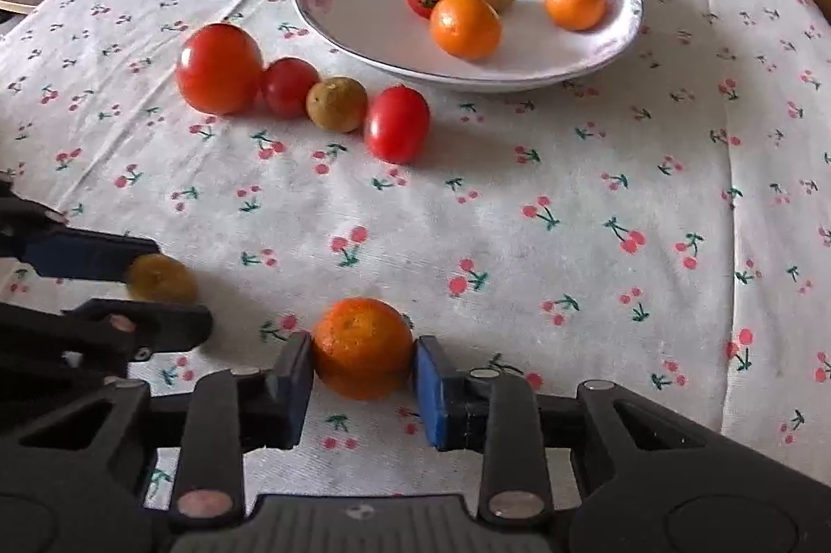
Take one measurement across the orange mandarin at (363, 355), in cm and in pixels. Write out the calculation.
True span ≈ 2.8 cm
Endpoints: (363, 298), (363, 400)
Span in pixels = 400 − 298 = 102 px
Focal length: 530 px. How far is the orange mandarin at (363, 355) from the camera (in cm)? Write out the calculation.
Distance from the camera = focal length × true span / span in pixels = 530 × 2.8 / 102 = 14.5 cm
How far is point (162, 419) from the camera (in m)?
0.085
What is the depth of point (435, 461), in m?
0.157
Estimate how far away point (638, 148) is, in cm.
21.8
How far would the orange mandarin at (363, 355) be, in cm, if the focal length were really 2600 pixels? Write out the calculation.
Distance from the camera = focal length × true span / span in pixels = 2600 × 2.8 / 102 = 71.4 cm
